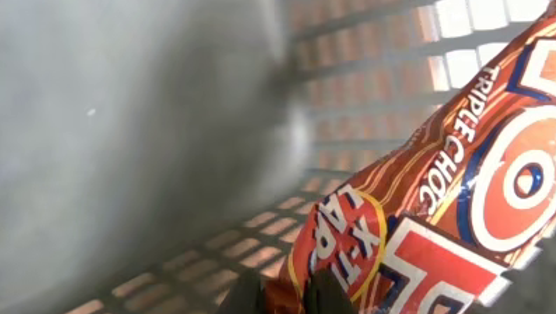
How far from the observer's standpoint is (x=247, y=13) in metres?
0.38

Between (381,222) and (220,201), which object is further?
(220,201)

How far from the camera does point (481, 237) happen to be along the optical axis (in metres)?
0.09

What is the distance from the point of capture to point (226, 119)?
1.213 ft

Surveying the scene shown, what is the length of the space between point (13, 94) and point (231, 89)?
15.9cm

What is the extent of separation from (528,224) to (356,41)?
287mm

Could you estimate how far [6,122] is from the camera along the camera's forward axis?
27.7 cm

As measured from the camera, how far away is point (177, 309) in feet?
0.90

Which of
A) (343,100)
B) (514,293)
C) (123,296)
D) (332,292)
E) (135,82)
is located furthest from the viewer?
(343,100)

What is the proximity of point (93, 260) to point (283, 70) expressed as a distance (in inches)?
8.50

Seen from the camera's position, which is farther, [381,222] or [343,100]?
[343,100]

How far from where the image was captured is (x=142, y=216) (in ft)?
1.07

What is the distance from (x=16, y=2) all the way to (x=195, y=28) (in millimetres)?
125

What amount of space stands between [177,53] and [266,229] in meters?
0.15

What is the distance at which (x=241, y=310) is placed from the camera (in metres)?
0.07

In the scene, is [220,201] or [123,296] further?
[220,201]

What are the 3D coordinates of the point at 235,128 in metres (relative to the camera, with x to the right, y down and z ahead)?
(-0.035, -0.024, 0.375)

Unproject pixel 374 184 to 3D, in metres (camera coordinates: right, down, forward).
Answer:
(0.019, 0.005, 0.091)

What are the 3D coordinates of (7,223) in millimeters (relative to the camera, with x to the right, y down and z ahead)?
(-165, 41, 279)

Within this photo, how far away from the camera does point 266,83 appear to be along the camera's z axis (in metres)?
0.39

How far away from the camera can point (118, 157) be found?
0.32m

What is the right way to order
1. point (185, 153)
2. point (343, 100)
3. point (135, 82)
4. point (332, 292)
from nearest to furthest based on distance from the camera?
point (332, 292), point (135, 82), point (185, 153), point (343, 100)

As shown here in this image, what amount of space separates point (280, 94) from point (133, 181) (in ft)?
0.49
